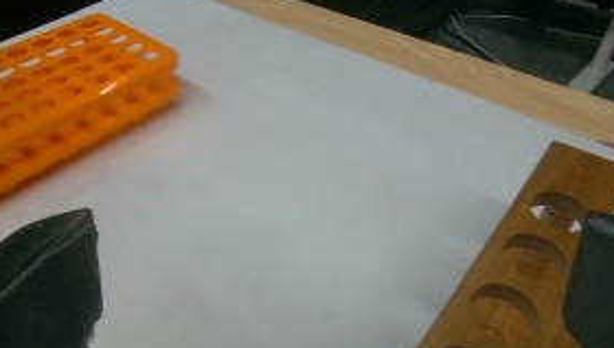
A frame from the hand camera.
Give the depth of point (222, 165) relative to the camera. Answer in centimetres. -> 34.9 cm.
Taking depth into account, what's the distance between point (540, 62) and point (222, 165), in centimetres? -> 162.9 cm.
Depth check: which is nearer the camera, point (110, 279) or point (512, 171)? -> Point (110, 279).
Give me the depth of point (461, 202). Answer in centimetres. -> 31.9 cm.
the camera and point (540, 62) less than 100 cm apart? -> No.
